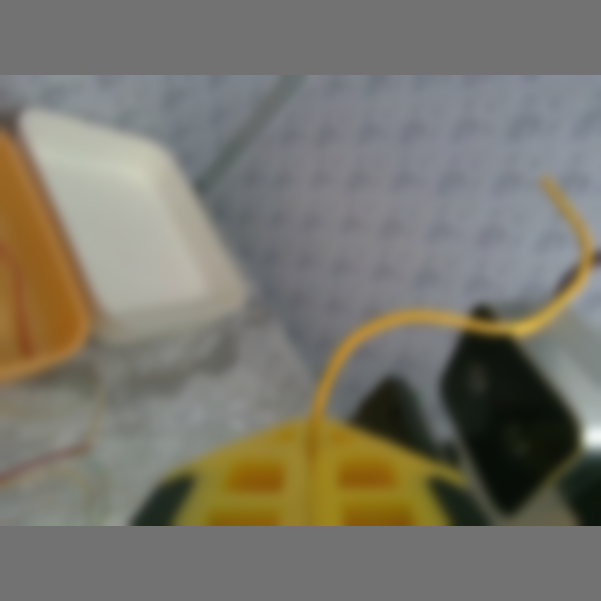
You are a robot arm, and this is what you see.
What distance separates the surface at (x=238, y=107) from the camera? 0.744 meters
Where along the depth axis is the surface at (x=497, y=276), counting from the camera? 0.626 meters
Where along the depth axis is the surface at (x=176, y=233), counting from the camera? 0.687 meters
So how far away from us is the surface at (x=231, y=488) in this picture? 0.066 meters
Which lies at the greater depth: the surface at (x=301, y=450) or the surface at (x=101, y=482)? the surface at (x=101, y=482)
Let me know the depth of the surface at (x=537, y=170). 0.574 meters
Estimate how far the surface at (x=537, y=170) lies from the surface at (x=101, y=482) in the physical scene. 0.735 meters
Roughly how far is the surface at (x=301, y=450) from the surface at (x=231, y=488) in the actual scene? 0.015 meters
